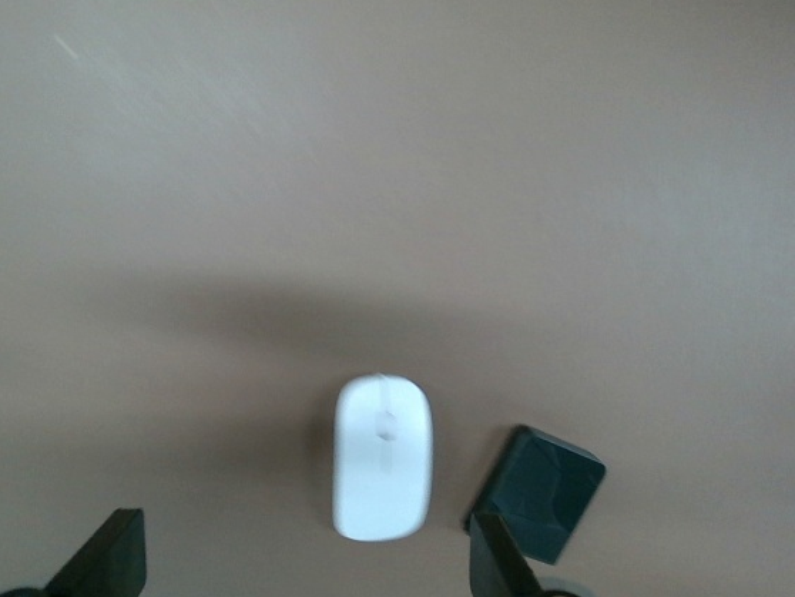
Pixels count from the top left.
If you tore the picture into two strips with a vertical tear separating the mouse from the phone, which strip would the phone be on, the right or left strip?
right
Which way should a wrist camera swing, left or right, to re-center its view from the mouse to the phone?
right
